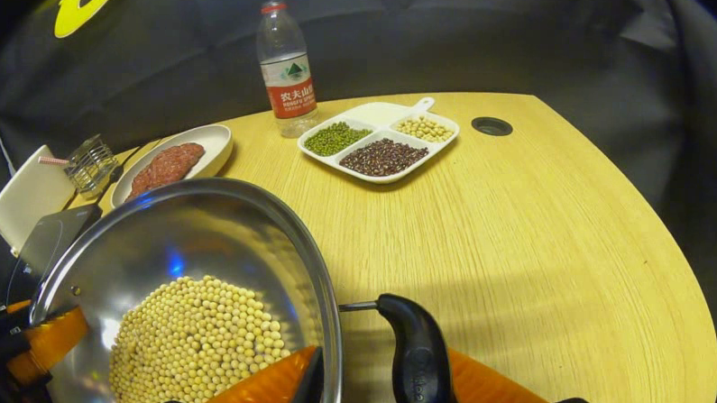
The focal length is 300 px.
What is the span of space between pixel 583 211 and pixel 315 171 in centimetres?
27.9

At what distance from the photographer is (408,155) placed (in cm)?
28.8

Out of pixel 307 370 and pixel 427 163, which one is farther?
pixel 427 163

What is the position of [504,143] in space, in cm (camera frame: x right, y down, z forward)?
(17.1, -8.2, 30.6)

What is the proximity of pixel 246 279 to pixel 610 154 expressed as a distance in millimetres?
695

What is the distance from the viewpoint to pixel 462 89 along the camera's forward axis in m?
0.454

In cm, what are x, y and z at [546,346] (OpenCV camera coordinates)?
(11.4, 9.6, 12.6)

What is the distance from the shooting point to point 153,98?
1.531 feet

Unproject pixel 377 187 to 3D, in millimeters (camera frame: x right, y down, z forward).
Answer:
(18, -15, 274)

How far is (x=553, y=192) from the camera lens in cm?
23.1

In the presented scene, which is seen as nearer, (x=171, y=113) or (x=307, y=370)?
(x=307, y=370)

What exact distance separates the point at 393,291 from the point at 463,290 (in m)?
0.046

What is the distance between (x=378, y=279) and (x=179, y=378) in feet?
0.546

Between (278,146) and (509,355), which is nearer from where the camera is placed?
(509,355)

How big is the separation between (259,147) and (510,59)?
0.444 m

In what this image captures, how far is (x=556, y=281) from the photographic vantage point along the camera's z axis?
0.160 meters

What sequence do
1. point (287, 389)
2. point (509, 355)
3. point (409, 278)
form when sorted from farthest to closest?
point (409, 278), point (509, 355), point (287, 389)

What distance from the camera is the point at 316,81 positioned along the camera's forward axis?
18.38 inches

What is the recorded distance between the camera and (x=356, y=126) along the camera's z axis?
1.186 ft

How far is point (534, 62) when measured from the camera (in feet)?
1.267

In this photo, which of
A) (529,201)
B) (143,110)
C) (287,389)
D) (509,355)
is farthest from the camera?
(143,110)

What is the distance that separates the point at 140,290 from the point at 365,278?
8.08 inches

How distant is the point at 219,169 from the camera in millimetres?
339
